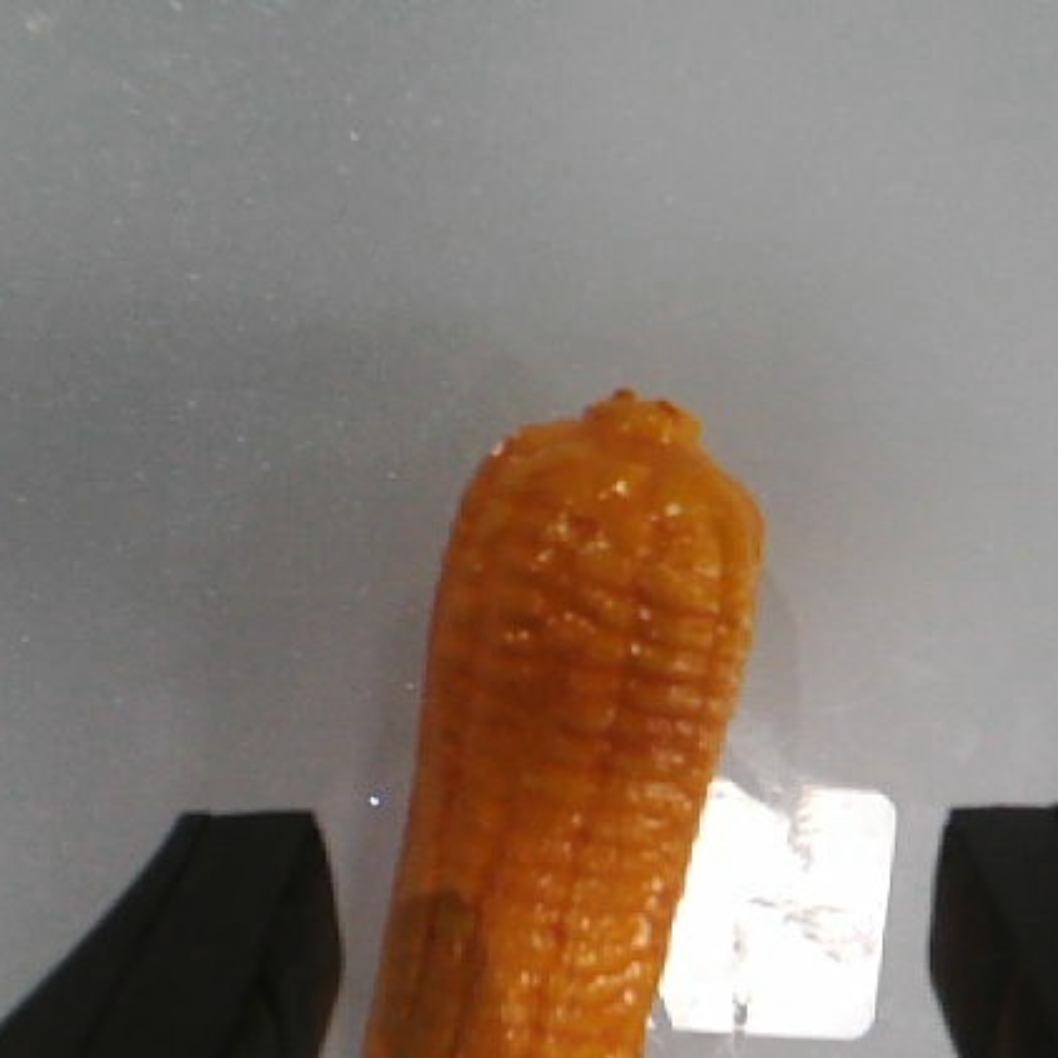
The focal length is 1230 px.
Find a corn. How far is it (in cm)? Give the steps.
Location: (597, 587)
Edge pixels: (414, 784), (696, 829)
Apparent size = sqrt((696 - 414)^2 + (829 - 784)^2) = 286 px
Real size ≈ 3.6 cm
Distance = focal length * real size / apparent size = 1230 * 3.6 / 286 = 15.5 cm
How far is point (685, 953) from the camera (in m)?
0.198
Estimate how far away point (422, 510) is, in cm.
19.0
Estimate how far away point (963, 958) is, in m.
0.106
